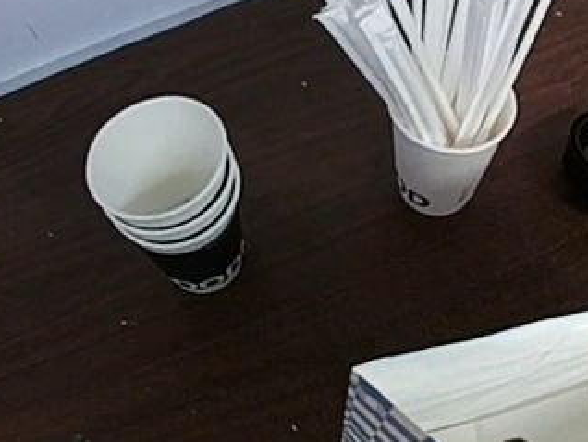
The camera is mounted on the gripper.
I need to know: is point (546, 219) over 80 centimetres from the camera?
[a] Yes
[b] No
[b] No
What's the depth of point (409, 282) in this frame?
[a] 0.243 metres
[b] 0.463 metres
[b] 0.463 metres
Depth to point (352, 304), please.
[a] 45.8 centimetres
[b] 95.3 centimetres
[a] 45.8 centimetres
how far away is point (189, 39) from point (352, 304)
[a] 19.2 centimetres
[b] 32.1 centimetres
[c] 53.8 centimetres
[b] 32.1 centimetres
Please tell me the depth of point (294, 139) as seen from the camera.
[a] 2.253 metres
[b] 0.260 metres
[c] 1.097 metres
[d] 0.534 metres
[d] 0.534 metres
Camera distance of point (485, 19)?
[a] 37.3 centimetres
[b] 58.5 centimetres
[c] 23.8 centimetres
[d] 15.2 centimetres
[a] 37.3 centimetres
